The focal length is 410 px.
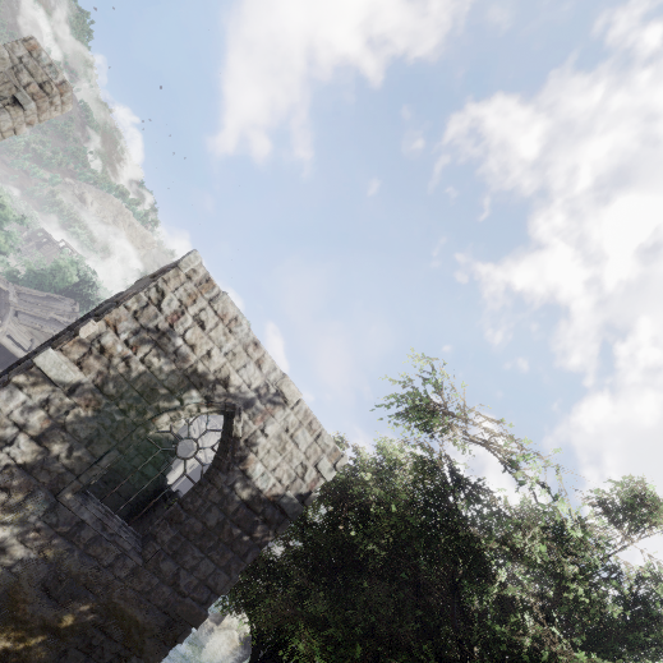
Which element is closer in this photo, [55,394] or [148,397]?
[55,394]

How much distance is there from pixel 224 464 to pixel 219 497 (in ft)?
2.35

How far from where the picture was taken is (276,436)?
900 centimetres

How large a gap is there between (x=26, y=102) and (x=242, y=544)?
11741 millimetres

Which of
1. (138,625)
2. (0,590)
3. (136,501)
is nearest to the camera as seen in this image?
(0,590)

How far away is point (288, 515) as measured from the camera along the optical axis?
30.0ft

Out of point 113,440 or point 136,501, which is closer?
point 113,440

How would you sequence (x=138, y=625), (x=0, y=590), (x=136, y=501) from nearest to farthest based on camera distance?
(x=0, y=590) → (x=138, y=625) → (x=136, y=501)

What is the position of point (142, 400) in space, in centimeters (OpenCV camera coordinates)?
(-354, 132, 750)

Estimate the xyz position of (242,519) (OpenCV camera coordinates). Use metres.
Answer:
(-1.97, 4.12, 8.61)

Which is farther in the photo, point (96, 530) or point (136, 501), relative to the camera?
point (136, 501)

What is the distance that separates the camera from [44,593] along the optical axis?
6700 millimetres

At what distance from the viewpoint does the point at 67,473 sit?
6.87 m

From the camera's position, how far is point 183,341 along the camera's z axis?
7.88 meters

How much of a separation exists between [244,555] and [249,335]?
484 centimetres

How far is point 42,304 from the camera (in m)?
36.5

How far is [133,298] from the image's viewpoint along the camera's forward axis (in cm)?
740

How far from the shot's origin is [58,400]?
6795 mm

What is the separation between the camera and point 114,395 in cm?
725

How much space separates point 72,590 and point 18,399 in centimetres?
357

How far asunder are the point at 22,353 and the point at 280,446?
1041 inches

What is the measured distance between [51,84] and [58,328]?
24.1 m

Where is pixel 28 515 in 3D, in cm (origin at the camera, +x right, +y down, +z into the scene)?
(-507, 310, 657)
